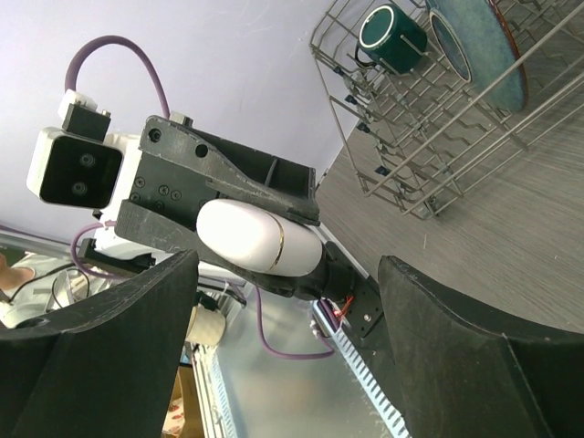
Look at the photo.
(1) To pick up the white pod seen at [252, 237], how wide is it across in mm?
Solution: 23 mm.
(2) What is the maximum extent of the white pod seen at [252, 237] in mm?
Solution: 53 mm.
(3) What is the depth value of the white pod seen at [252, 237] in mm?
Solution: 131 mm.
